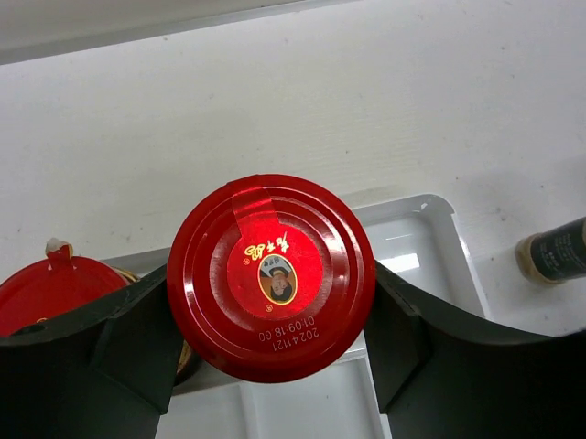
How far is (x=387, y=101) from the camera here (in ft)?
1.040

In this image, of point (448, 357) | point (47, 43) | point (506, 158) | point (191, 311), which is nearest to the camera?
point (448, 357)

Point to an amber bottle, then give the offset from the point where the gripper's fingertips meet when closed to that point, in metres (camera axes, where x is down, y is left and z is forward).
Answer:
(555,253), offset (0.003, -0.186, 0.088)

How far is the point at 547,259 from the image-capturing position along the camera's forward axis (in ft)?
0.808

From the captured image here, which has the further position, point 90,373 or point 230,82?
point 230,82

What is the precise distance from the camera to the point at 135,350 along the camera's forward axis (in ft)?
0.301

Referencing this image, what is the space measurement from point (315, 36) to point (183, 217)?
0.213m

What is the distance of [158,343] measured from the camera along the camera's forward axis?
108mm

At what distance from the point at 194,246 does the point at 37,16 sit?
0.362m

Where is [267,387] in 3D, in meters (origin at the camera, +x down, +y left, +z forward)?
(0.114, 0.013, 0.248)

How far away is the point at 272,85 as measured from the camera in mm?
324

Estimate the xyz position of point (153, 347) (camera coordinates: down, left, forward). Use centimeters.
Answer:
(3.6, 3.9, 10.4)

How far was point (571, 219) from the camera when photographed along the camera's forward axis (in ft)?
0.930

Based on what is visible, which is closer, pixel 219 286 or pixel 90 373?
pixel 90 373

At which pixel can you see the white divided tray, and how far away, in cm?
(430, 240), 27.6 cm

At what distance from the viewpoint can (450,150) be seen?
11.90 inches

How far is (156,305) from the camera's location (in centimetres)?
10.6

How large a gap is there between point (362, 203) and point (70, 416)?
0.823 feet

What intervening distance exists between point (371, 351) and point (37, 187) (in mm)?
306
